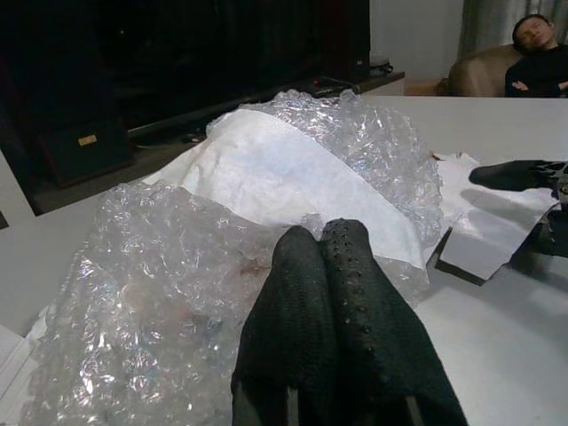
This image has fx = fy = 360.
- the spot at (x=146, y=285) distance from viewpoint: 0.11 metres
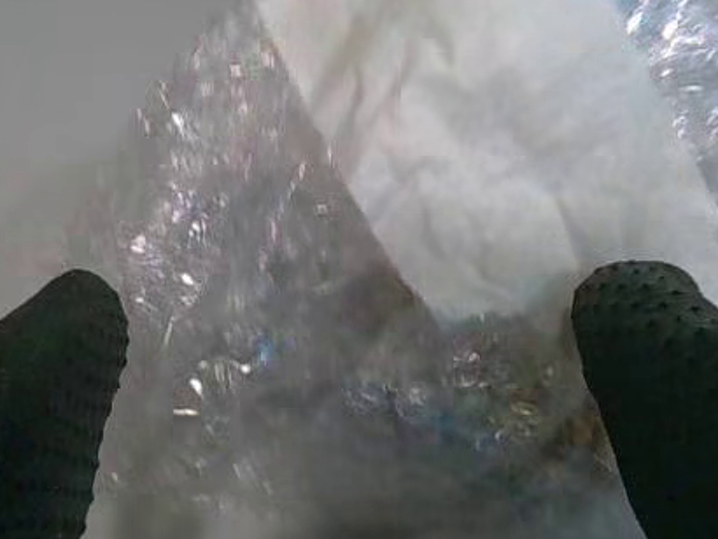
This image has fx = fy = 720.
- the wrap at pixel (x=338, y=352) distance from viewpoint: 0.12 metres
